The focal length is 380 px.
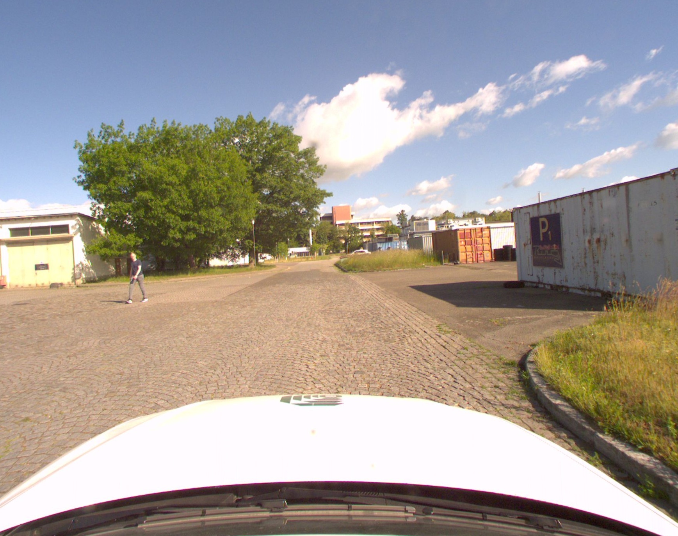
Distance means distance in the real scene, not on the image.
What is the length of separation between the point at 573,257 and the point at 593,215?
1267 mm

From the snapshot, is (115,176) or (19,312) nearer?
(19,312)

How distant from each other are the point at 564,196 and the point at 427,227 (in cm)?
5160

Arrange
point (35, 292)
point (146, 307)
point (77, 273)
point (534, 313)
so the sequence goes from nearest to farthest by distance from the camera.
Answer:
point (534, 313), point (146, 307), point (35, 292), point (77, 273)

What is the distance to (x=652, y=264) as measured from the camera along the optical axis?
810cm

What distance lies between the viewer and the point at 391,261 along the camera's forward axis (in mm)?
28009

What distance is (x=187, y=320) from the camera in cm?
916

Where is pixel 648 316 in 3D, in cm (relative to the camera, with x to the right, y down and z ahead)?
(459, 70, 617)

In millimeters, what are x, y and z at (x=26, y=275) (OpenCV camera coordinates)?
(-24926, 580, 28018)

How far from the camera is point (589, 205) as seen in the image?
9.72 m

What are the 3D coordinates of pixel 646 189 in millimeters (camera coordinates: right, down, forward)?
(6033, -1554, 8029)

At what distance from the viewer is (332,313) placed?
9.64 metres

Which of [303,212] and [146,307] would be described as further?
[303,212]

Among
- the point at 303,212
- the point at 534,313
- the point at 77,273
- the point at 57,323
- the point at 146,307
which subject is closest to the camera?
the point at 534,313

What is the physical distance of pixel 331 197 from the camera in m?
41.7

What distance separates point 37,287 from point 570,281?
34.8 meters

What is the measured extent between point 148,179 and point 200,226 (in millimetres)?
7675

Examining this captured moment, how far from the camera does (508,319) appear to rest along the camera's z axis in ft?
25.6

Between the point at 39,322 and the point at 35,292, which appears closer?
the point at 39,322

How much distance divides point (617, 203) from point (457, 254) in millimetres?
19913

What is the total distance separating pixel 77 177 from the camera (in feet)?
90.5

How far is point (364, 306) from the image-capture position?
35.0 feet

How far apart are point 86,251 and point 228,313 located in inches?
907
